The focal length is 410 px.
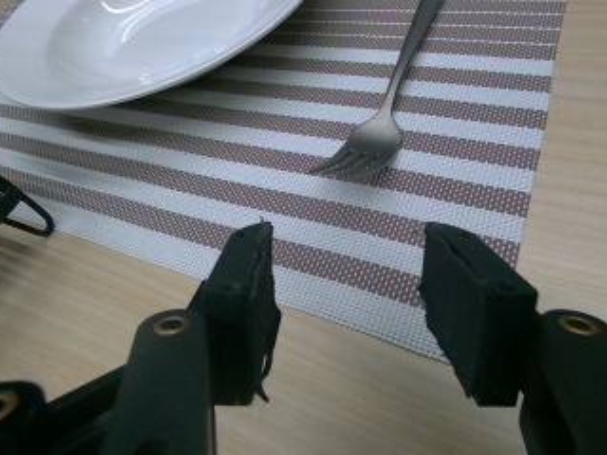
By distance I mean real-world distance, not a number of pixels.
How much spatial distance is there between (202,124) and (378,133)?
9.5 centimetres

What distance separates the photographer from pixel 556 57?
0.617 ft

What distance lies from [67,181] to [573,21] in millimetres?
270

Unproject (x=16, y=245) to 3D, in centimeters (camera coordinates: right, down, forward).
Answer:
(-13.9, 0.9, 20.2)

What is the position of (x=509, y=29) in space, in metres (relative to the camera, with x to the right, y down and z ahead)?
(0.105, -0.101, 0.206)

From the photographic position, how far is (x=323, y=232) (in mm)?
164

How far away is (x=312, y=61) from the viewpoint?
0.23 m

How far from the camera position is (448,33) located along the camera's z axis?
0.22m

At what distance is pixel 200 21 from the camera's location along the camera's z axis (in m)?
0.27

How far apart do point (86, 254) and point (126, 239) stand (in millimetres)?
20

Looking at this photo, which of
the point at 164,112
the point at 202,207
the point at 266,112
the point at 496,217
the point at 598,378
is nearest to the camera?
the point at 598,378

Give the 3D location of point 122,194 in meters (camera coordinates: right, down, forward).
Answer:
(-0.089, -0.016, 0.203)

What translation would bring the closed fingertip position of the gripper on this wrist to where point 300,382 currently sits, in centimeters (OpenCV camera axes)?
(-1.2, 4.4, 2.3)

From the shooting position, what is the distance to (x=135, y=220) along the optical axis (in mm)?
192

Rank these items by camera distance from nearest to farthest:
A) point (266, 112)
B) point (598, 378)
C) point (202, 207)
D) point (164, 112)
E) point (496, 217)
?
point (598, 378) < point (496, 217) < point (202, 207) < point (266, 112) < point (164, 112)

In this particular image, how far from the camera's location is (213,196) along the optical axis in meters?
0.19

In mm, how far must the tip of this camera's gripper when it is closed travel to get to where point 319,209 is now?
60

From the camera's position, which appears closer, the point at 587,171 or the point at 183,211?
the point at 587,171

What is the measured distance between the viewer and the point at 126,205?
0.651 feet

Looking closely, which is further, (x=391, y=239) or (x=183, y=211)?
(x=183, y=211)

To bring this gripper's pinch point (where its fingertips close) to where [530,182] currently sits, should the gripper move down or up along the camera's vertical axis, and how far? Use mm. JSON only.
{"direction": "up", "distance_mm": 23}

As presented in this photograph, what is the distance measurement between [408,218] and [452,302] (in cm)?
8.1

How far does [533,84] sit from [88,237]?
8.47 inches

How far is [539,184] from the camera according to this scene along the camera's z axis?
15.4 cm

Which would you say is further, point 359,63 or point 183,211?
point 359,63

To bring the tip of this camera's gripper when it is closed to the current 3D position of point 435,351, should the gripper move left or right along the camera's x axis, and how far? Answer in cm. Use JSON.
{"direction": "right", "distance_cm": 3.1}

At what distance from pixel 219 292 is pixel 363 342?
3.11 inches
